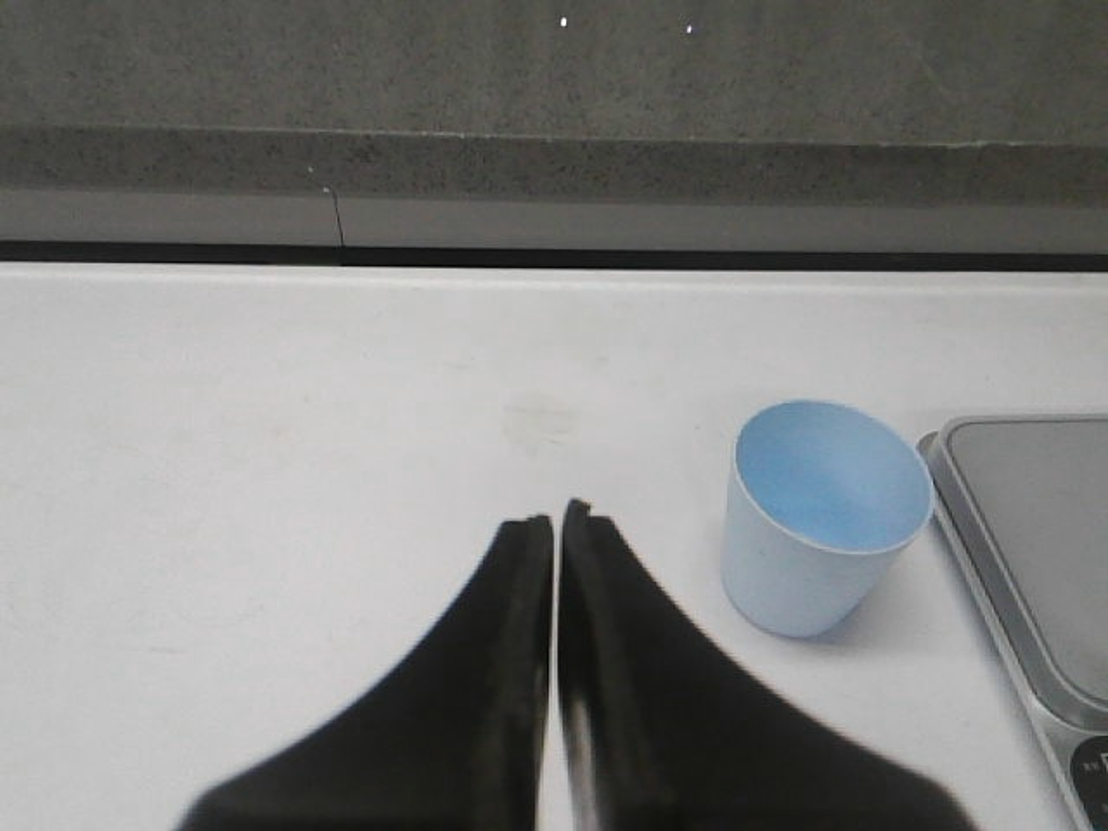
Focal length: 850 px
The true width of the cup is 9.9 cm.
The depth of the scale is 38.8 cm.
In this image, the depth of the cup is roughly 37.8 cm.
